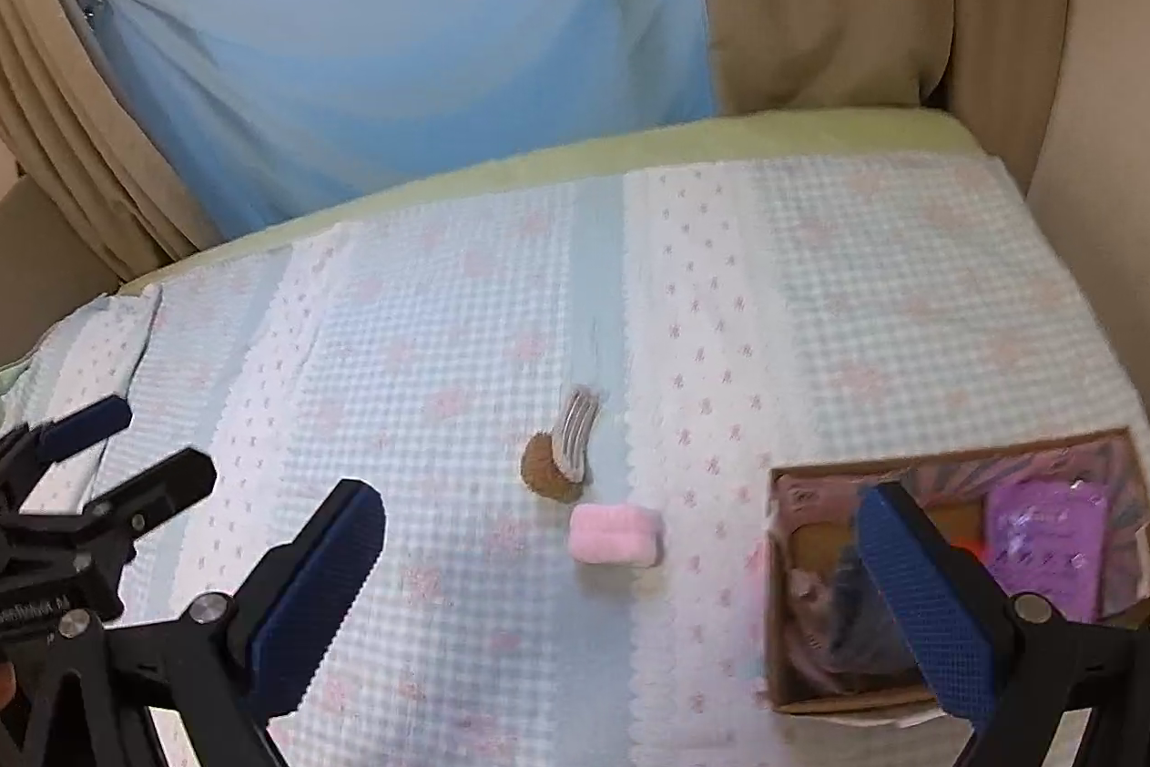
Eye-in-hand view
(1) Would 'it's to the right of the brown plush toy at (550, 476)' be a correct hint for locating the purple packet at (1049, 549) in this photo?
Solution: Yes.
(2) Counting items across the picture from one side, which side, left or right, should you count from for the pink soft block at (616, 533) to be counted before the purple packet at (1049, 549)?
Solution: Left.
